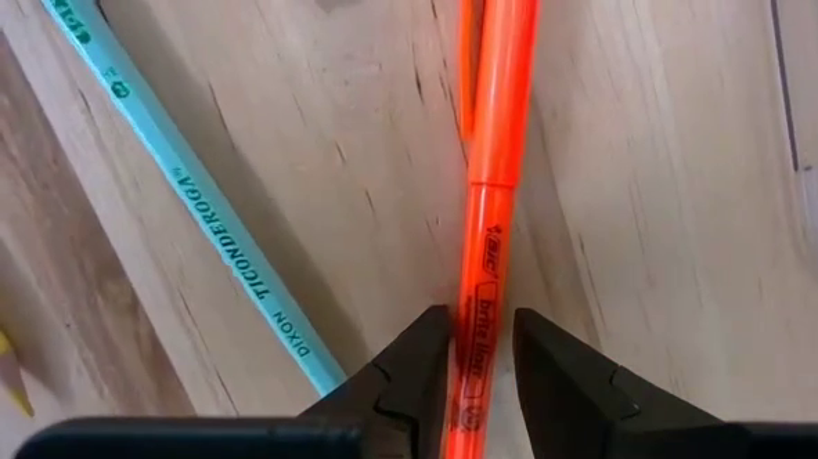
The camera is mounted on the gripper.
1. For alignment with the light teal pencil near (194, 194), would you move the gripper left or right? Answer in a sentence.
With respect to the fingers, the light teal pencil near (194, 194) is located on the left.
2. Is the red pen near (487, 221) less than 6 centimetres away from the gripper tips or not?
yep
